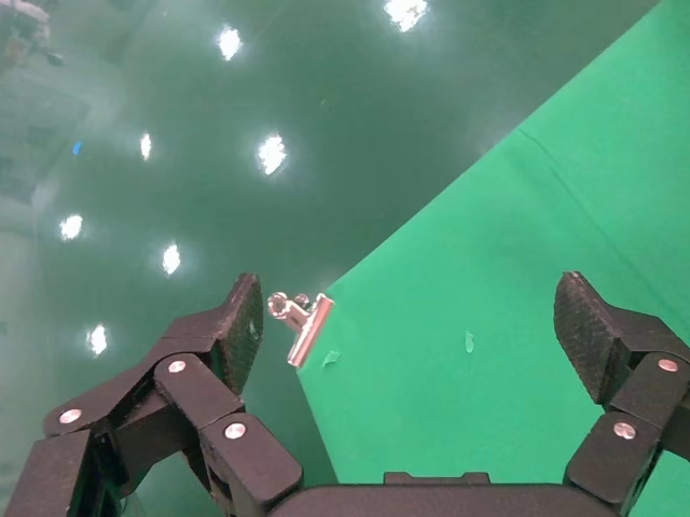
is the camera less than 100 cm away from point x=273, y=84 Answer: yep
